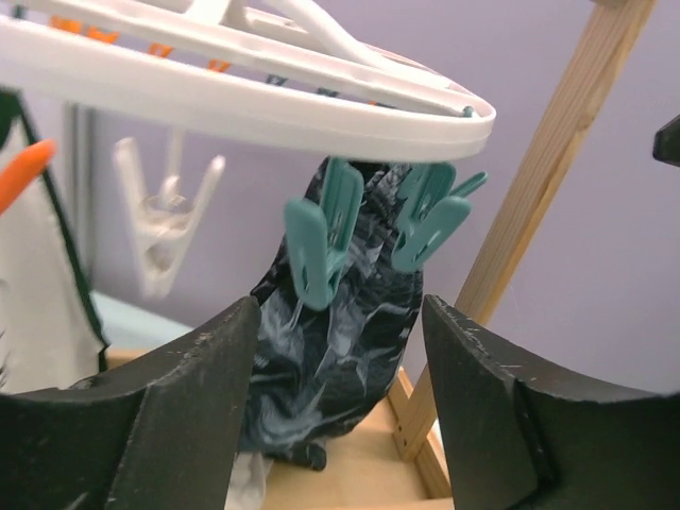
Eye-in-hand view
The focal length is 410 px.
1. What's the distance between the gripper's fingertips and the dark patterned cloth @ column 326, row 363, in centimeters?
18.6 centimeters.
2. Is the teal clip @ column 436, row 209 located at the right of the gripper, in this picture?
Yes.
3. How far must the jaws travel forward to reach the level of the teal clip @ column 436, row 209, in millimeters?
46 millimeters.
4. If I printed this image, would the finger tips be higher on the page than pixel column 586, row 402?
Yes.
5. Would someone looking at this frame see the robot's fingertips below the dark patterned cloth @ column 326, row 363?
No.
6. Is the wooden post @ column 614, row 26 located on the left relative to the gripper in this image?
No.
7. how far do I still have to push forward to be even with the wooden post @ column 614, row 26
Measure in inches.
9.5 inches.
